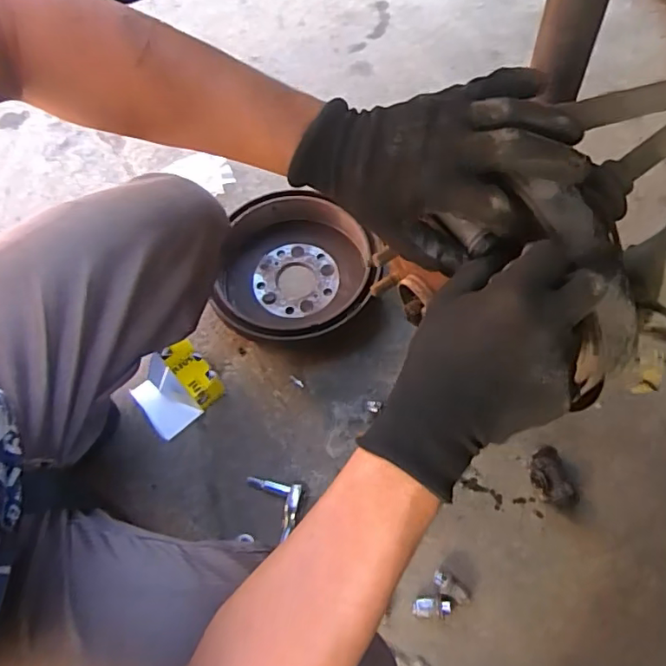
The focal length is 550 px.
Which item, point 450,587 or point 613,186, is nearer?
point 613,186

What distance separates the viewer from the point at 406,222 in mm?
373

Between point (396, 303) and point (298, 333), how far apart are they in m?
0.163

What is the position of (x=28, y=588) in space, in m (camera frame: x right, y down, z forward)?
(-0.224, 0.188, 0.403)

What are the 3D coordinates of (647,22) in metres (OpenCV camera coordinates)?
(0.635, -0.628, 1.107)

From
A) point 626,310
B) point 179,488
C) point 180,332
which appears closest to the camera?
point 626,310

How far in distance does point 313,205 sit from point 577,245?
61.6 cm

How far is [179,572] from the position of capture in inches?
16.72

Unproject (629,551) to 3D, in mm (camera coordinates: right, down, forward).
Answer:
(380, 280, 703)

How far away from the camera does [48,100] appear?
356 mm

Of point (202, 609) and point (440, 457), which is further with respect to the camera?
point (202, 609)

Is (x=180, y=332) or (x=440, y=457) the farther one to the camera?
(x=180, y=332)

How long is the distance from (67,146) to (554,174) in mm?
993

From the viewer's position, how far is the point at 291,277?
0.894 meters

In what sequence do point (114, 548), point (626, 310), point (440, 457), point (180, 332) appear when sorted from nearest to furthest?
point (440, 457), point (626, 310), point (114, 548), point (180, 332)

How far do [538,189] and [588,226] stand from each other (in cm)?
3.8

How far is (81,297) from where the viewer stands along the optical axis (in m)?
0.537

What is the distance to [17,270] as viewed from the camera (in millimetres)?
529

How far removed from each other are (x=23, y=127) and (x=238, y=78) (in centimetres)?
90.9

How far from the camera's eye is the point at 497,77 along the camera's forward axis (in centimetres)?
36.9

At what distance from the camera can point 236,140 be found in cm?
37.5

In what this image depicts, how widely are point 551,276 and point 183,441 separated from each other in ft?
2.030

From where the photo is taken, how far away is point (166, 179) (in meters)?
0.630
